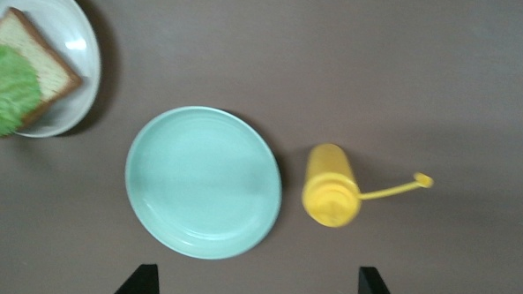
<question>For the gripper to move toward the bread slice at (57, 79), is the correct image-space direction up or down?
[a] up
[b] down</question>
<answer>[a]</answer>
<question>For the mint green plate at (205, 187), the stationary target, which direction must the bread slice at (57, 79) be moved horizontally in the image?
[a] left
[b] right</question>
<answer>[b]</answer>
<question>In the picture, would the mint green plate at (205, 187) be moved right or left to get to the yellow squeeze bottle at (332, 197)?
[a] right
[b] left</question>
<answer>[a]</answer>
